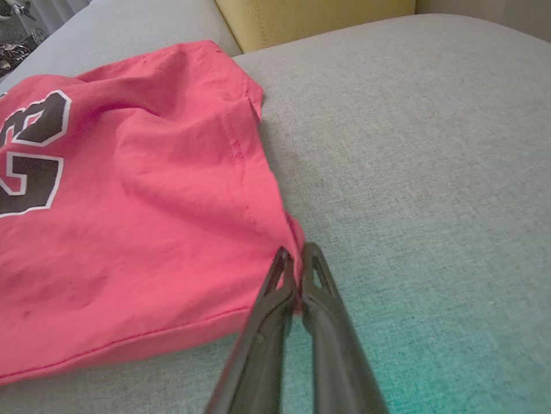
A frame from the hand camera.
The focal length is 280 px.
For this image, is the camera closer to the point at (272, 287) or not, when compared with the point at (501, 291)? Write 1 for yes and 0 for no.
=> 1
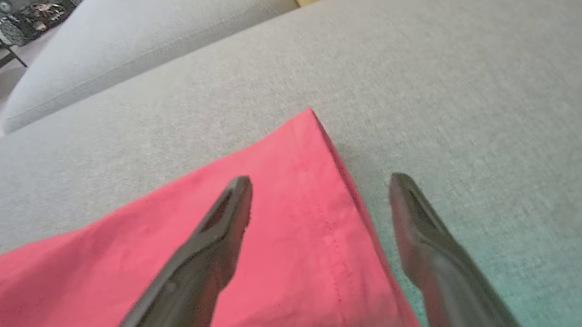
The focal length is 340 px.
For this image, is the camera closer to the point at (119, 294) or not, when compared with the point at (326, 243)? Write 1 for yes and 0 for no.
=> 0
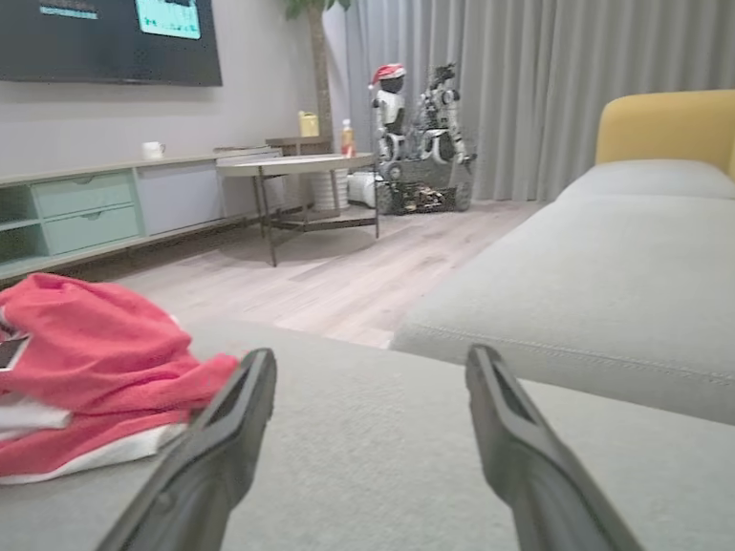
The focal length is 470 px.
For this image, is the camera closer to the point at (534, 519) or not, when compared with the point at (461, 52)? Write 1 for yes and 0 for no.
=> 1
